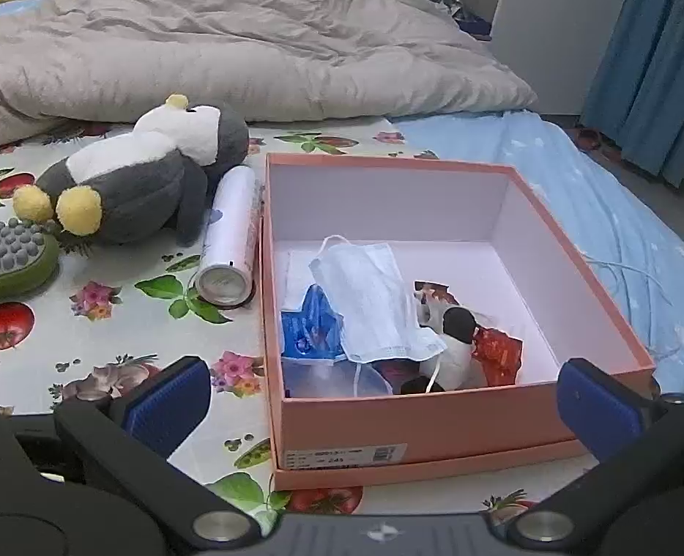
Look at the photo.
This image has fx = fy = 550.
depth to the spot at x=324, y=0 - 127.4cm
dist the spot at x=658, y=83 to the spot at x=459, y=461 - 228.3cm
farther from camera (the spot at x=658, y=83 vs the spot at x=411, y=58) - The spot at x=658, y=83
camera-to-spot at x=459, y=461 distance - 42.9cm
